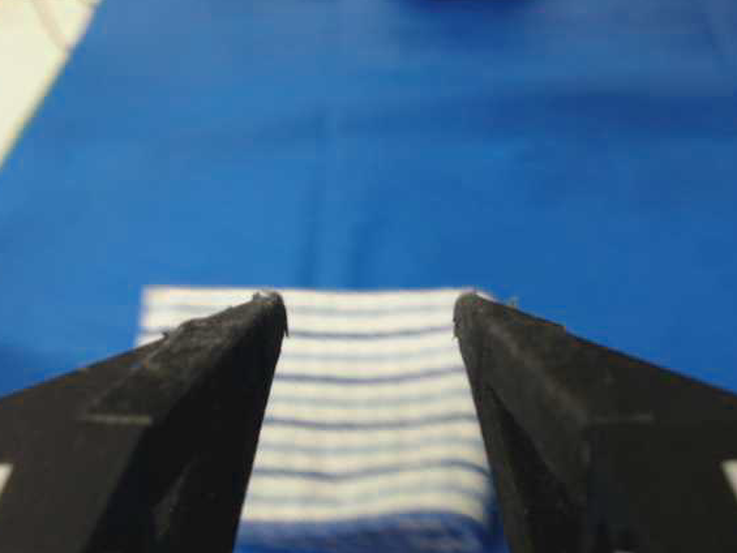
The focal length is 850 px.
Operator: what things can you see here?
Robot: there's a pale cloth with darker lines on a blue surface, two dark gripper fingers, a bit of something pale in the top left corner and something dark at the top edge.
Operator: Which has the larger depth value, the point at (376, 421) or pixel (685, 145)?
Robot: pixel (685, 145)
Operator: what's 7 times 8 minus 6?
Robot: it's 50
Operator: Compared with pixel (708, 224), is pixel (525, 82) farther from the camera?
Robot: yes
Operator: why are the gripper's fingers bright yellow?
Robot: they aren't yellow, they're black or very dark.
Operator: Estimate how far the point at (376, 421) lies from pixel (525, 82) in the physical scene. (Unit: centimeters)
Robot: about 29cm
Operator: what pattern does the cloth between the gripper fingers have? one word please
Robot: stripes
